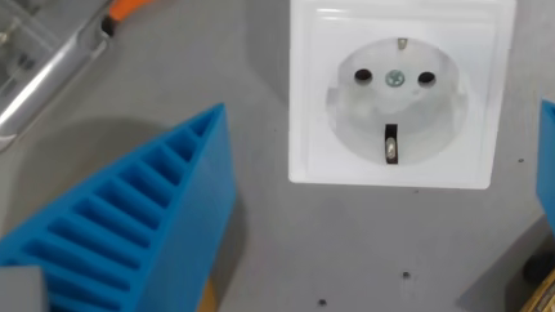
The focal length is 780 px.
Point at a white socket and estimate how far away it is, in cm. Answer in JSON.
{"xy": [401, 30], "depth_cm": 21.1}
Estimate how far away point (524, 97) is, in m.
0.274
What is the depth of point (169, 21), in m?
0.257
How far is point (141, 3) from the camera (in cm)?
23.4
